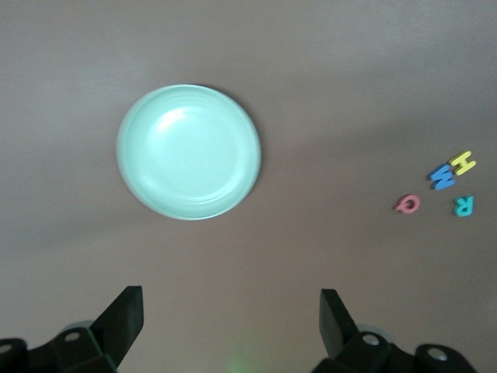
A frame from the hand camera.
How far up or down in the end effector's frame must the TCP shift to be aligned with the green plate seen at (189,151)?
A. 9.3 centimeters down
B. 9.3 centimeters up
B

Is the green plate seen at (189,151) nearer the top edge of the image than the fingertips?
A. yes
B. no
A

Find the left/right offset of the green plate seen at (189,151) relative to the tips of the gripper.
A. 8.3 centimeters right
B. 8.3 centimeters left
B

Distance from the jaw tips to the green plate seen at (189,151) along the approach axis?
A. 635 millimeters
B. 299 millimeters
B

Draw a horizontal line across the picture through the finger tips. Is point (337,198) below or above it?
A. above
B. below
A

